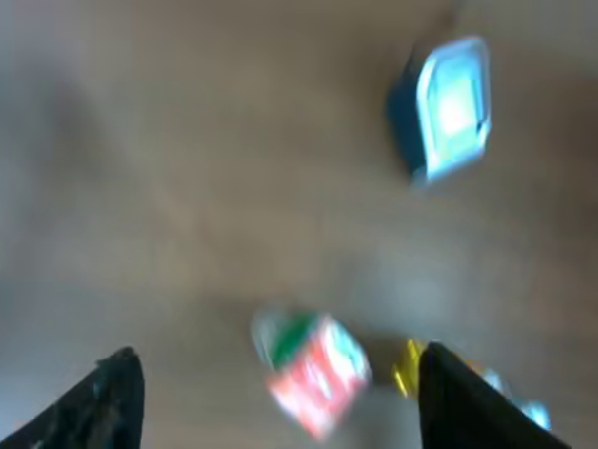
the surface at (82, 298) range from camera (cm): 36
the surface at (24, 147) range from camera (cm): 35
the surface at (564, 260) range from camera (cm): 56
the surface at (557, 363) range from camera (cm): 54
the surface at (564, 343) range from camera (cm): 55
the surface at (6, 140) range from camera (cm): 35
